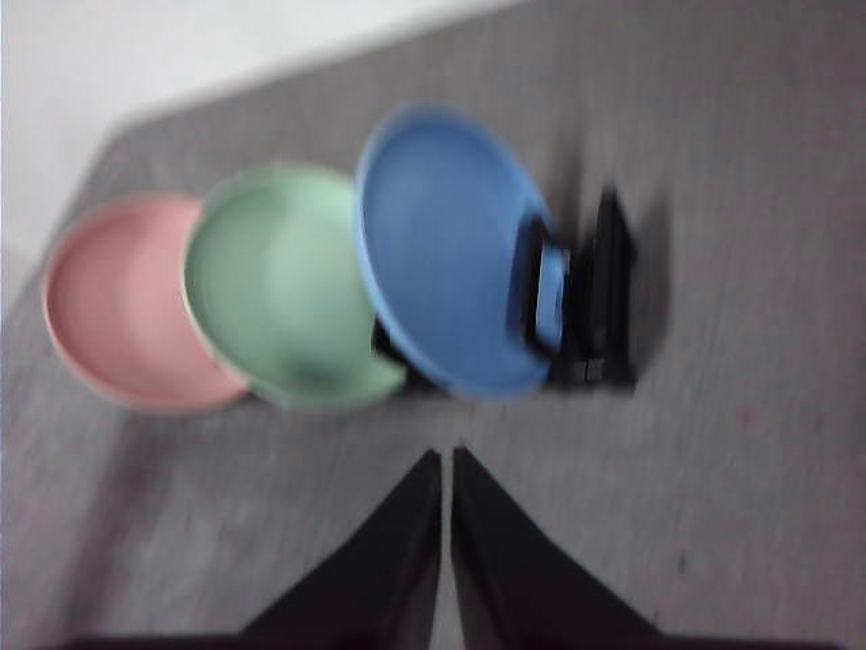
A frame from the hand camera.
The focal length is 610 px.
If the gripper moves 0.2 metres in the direction it points, is it still short of the green plate located at (278, 305), or not? Write 1 for yes and 0 for no.
1

Q: lateral offset of the green plate located at (278, 305) from the end effector's fingertips. I need it in m.
0.130 metres left, approximately.

What lateral correction lines the TCP up with the blue plate located at (449, 203)? I need it in m.
Looks like 0.004 metres right.

